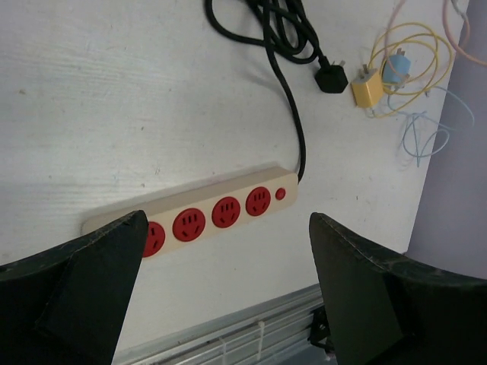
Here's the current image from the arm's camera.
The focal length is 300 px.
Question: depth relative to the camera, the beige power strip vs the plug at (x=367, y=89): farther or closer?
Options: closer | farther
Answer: closer

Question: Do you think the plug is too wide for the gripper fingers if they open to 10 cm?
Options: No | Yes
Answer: No

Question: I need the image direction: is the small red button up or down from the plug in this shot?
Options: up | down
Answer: down

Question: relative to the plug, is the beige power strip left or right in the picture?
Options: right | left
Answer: left

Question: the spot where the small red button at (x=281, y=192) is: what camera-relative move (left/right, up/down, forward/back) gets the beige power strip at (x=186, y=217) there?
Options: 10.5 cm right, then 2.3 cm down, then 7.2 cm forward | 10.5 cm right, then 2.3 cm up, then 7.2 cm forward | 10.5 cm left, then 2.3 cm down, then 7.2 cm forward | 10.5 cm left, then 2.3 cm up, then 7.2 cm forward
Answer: 10.5 cm right, then 2.3 cm up, then 7.2 cm forward

